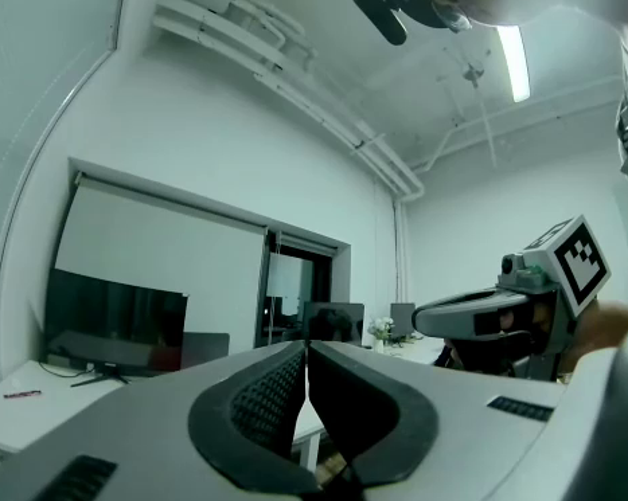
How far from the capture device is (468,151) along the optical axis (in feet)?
8.45

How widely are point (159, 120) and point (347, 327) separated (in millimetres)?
2031

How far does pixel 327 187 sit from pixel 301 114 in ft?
2.81

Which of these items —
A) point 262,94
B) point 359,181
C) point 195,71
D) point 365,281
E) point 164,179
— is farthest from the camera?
point 359,181

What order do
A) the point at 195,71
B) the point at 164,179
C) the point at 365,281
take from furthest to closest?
the point at 365,281 → the point at 195,71 → the point at 164,179

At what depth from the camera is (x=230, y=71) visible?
54.78 inches

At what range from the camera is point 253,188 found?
1424 millimetres

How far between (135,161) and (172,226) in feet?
1.51

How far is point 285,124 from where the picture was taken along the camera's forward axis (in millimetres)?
1751

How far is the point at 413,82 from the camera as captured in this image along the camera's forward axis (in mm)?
1893

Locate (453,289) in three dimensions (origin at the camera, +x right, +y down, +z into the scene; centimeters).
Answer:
(193.1, 54.3, 251.1)

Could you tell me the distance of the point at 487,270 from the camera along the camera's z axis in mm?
2240

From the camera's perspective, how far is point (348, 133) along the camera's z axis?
1911 mm

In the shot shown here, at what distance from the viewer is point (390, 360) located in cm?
7.7

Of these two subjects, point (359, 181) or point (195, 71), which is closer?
point (195, 71)

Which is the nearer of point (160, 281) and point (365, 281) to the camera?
point (160, 281)

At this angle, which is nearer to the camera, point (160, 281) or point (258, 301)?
point (160, 281)

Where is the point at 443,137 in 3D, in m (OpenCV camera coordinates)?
(2.029, -1.742, 2.651)

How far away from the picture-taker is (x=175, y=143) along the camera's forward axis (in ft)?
3.47

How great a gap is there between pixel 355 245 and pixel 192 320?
168.8cm

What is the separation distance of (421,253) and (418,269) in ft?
0.81

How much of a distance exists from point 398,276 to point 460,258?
90.8cm

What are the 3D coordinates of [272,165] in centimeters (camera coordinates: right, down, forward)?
(-33.9, -69.9, 157.6)
